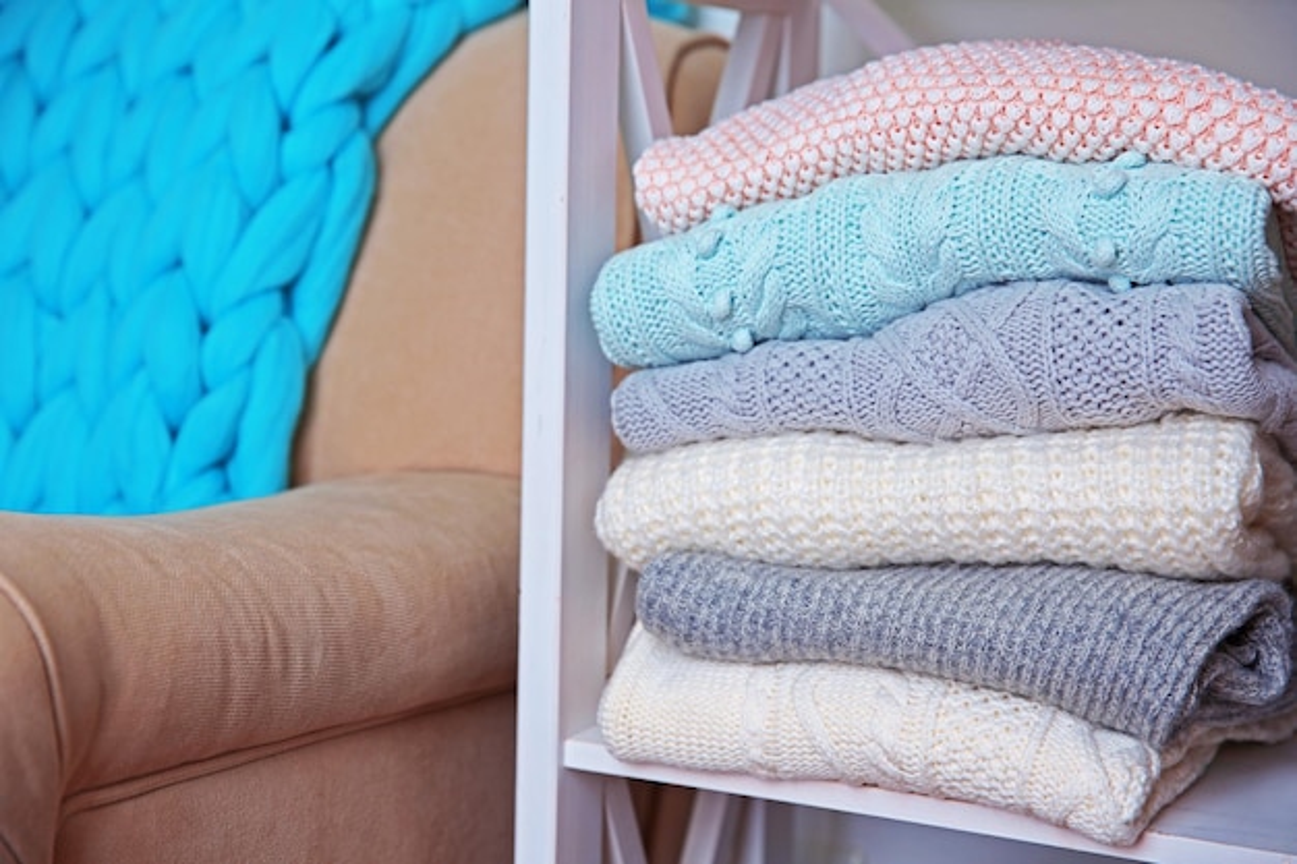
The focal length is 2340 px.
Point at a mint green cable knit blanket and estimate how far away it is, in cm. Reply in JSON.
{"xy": [933, 253], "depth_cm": 116.0}
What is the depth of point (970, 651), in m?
1.123
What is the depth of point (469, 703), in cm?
139.3
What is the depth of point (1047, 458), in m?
1.131
